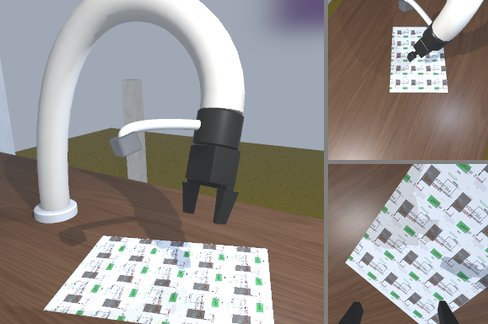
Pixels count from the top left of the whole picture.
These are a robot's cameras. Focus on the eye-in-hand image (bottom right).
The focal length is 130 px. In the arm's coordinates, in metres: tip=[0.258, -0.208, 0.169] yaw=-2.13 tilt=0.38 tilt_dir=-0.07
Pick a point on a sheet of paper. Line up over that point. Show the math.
Sheet of paper: pixel (429, 240)
Spot straight below the gripper: (414, 262)
Error right in the image ≈ 0.024 m
Error up in the image ≈ 0.040 m
Image right, in the arm's axes = (cos(yaw), sin(yaw)) = (cos(-2.13), sin(-2.13)) = (-0.531, -0.848)
Image up, in the arm's axes = (-sin(yaw), cos(yaw)) = (0.848, -0.531)
Move = error right × image right + error up × image up = 0.024 × (-0.531, -0.848) + 0.040 × (0.848, -0.531) = (0.021, -0.042) m
Goal = tip + move = (0.258, -0.208) + (0.021, -0.042) = (0.279, -0.250) m
Distance to move = √(0.021² + (-0.042)²) = 0.047 m
Lined up already (within 0.02 m)? 0.047 ≥ 0.02, so no
